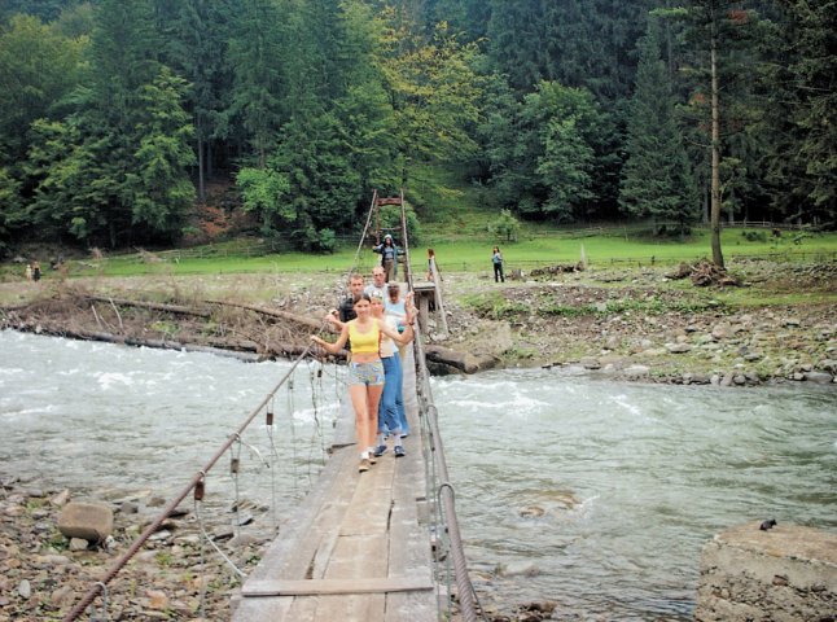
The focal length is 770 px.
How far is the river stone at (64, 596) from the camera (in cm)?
687.9
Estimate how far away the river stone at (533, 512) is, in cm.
929.7
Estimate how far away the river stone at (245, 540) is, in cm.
839.1
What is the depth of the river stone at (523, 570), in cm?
773.4
